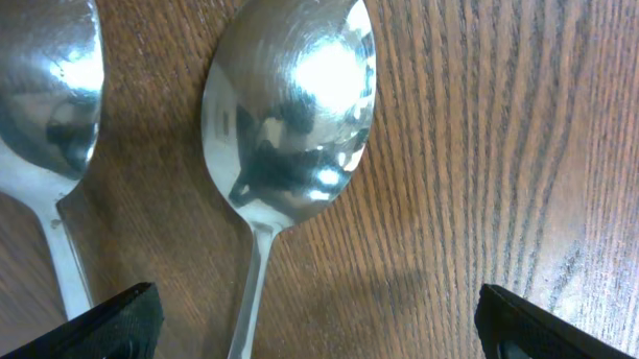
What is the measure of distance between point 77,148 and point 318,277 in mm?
82

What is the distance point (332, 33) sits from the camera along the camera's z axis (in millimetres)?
82

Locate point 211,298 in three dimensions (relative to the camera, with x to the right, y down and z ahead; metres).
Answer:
(-0.039, 0.044, 0.123)

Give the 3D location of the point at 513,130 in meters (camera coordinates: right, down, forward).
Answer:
(0.054, -0.014, 0.095)

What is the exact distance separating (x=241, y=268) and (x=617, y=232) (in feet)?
0.406

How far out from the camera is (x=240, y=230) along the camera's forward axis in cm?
11.0

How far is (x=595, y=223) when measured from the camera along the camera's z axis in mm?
108

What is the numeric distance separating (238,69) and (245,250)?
0.196ft

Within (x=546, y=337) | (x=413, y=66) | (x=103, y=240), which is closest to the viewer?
(x=546, y=337)

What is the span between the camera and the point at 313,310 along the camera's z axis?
0.125 m

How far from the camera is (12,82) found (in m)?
0.077

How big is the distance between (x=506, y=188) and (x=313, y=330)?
85mm

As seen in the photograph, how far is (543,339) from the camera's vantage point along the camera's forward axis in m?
0.068

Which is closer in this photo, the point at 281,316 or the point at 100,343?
the point at 100,343

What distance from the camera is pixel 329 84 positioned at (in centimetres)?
8.4

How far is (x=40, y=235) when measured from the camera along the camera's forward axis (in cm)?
11.1

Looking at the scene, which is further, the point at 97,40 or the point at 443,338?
the point at 443,338

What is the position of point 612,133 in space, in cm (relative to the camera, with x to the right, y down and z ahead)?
(8.2, -1.3, 9.5)

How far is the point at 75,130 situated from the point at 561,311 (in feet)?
0.547

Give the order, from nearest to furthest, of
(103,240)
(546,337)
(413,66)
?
(546,337)
(413,66)
(103,240)

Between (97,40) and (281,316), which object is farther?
(281,316)

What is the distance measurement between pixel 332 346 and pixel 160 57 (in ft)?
0.386

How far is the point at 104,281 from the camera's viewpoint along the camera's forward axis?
0.394ft
